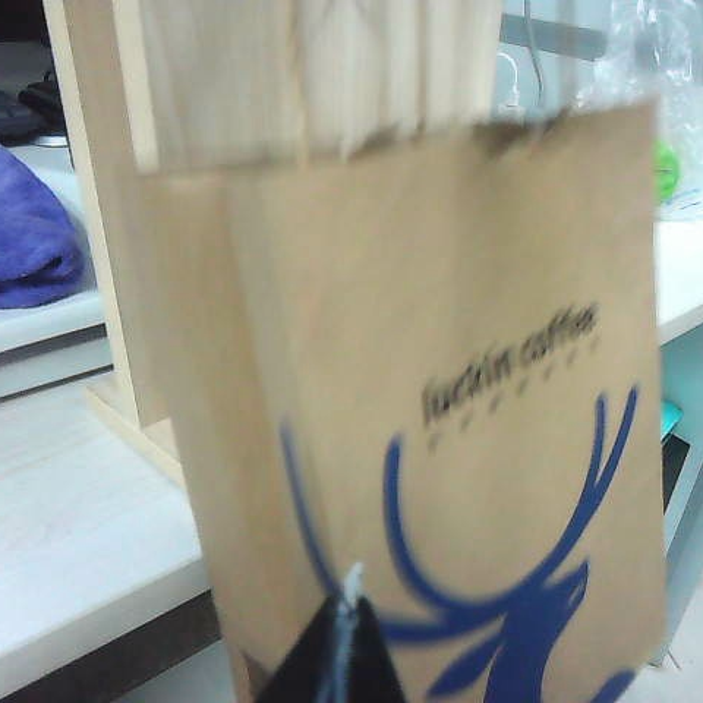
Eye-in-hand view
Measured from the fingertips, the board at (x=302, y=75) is 22.6 cm away.
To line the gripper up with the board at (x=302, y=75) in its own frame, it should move 3.7 cm to the left and 4.8 cm up.
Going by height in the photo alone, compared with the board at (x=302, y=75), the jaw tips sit lower.
